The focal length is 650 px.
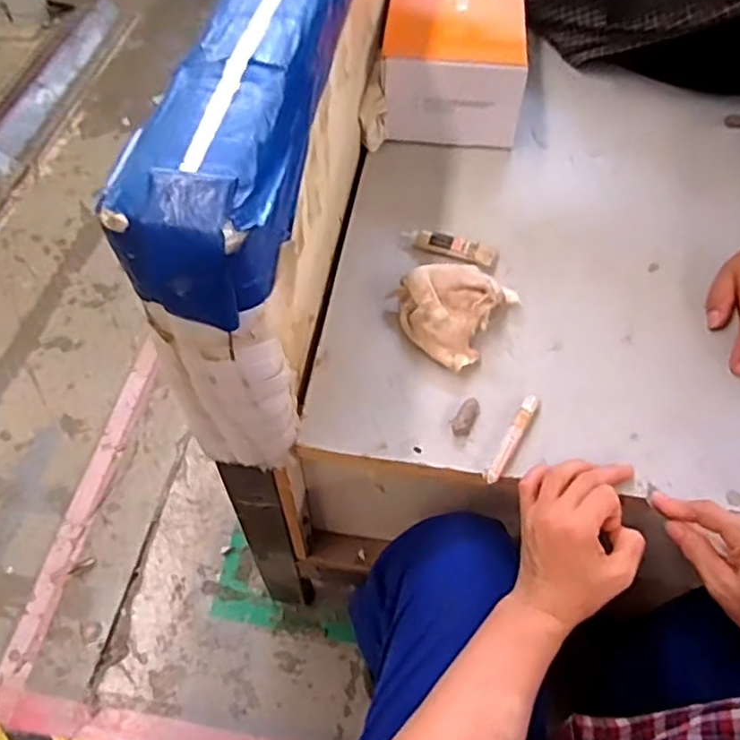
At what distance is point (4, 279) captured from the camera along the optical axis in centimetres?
131.5

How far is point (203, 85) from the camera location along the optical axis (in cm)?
40.2

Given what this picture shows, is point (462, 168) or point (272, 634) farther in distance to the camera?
point (272, 634)

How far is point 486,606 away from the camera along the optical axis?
496 mm

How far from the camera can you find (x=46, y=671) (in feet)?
2.981

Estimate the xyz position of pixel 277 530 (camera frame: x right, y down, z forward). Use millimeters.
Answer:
(-102, 178, 707)

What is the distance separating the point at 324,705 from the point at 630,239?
2.325 feet

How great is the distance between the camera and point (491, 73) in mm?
693

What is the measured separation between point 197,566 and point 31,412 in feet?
1.437

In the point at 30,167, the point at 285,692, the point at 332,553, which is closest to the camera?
the point at 332,553

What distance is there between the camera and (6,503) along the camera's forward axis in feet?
3.482

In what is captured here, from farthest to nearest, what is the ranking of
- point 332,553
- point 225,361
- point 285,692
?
point 285,692 > point 332,553 > point 225,361

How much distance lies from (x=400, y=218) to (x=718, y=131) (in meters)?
0.407

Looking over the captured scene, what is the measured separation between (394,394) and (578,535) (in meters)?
0.191

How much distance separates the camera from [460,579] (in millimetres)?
504

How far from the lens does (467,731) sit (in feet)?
1.323

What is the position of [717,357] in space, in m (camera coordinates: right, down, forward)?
(0.313, -0.010, 0.590)

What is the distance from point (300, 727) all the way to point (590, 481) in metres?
0.608

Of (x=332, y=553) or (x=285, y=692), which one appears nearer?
(x=332, y=553)

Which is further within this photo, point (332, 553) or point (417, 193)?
point (332, 553)

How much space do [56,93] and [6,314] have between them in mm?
695

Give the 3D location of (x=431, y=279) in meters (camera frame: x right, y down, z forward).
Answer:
(0.055, -0.080, 0.585)

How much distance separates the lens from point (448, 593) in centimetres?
50.1
